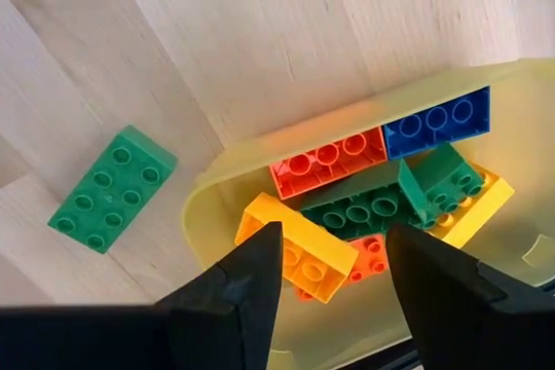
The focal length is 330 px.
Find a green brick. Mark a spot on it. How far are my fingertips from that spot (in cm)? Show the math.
Where the fingertips would meet: pixel (332, 242), depth ≈ 10.9 cm
Green brick: pixel (111, 189), depth ≈ 17.1 cm
Forward = object depth − fingertip depth = 17.1 − 10.9 = 6.2 cm
Right of the fingertips ≈ -10.8 cm
Down from the fingertips ≈ -1.6 cm
Straight-line distance = √(forward² + right² + down²) = √(6.2² + (-10.8)² + (-1.6)²) = 12.6 cm
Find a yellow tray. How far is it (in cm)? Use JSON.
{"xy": [548, 154], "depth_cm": 17.6}
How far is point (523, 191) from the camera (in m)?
0.204
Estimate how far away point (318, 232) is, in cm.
17.9
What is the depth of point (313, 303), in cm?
24.6
